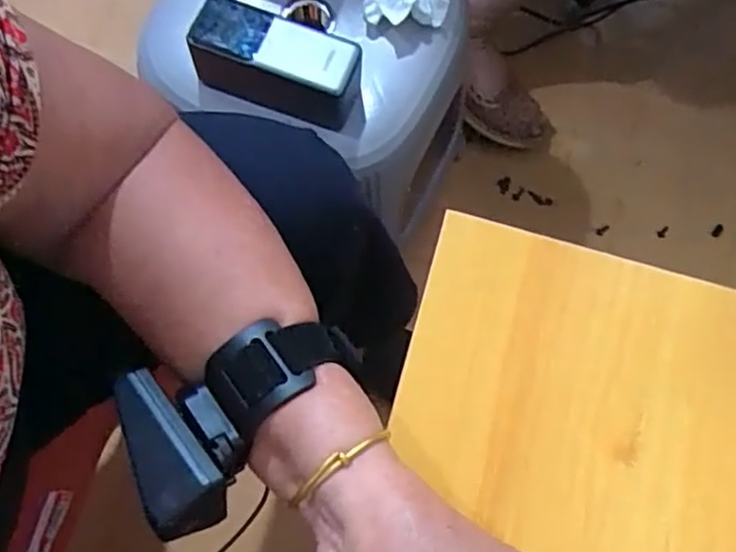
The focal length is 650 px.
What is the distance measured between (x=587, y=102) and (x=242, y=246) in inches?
30.13

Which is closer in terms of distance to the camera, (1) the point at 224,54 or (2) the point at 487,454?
(2) the point at 487,454

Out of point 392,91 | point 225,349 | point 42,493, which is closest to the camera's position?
point 225,349

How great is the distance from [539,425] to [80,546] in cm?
59.9

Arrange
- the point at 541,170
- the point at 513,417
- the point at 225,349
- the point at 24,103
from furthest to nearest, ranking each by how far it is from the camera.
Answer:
the point at 541,170
the point at 513,417
the point at 225,349
the point at 24,103

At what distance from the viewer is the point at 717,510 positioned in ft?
0.889

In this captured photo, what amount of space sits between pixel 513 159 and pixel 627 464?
649 mm

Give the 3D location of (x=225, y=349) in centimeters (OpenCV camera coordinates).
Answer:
(-5.6, 2.9, 26.0)

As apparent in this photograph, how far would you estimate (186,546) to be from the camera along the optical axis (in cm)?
69.6

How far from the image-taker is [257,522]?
0.700 metres

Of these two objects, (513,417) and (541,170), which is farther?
(541,170)

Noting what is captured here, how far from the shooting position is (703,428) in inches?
11.09

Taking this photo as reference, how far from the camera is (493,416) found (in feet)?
0.939

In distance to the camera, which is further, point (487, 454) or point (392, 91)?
point (392, 91)

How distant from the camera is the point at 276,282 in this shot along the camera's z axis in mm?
277

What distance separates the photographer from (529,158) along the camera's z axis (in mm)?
874

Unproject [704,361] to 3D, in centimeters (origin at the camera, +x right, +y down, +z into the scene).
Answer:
(15.7, 4.0, 29.0)

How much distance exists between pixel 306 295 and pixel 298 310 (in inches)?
0.49

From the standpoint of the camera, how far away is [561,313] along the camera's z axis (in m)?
0.302

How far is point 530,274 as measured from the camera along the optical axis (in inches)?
12.16

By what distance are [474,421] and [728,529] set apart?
0.121 metres

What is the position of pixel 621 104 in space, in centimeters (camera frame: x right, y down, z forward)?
(35.4, -23.7, 90.3)

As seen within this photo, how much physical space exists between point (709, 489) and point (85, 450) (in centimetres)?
43.9
